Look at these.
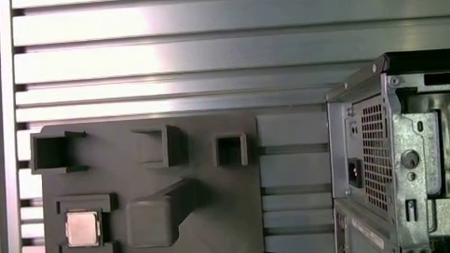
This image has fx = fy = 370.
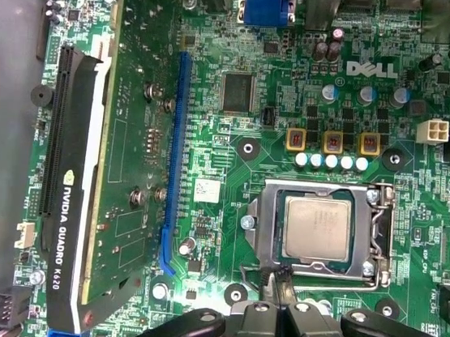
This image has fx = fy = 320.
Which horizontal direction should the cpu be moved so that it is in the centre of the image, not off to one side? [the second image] left
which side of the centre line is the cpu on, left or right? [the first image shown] left
